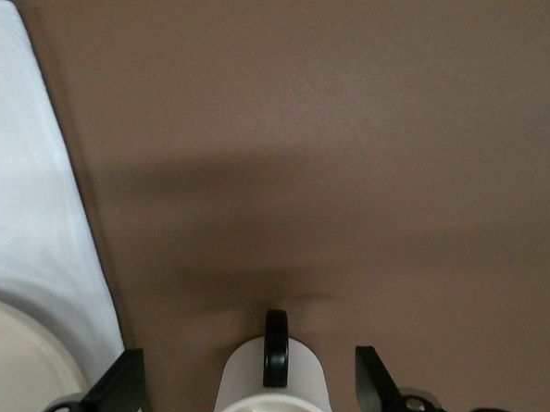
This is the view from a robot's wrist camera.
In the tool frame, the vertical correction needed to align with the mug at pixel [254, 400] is 2.3 inches down.
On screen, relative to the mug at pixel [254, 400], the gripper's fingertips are higher.
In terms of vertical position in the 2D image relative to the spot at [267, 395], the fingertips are further up.
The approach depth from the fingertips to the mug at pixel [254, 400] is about 2.2 inches.
